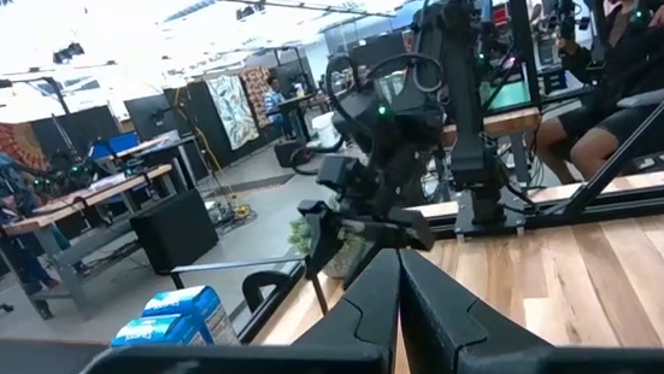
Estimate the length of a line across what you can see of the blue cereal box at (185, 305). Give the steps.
True size ≈ 9.1 cm
Opposite edges: (157, 293), (230, 324)
Apparent size = √((230 - 157)² + (324 - 293)²) = 79 px
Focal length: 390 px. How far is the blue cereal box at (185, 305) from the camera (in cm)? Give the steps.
Depth = focal length × true size / apparent size = 390 × 9.1 / 79 = 44.9 cm
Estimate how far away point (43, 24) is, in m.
4.08
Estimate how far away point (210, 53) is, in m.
5.22
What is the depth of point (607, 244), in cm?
60.7
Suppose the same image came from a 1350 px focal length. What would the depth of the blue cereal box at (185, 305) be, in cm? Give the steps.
Depth = focal length × true size / apparent size = 1350 × 9.1 / 79 = 155.5 cm
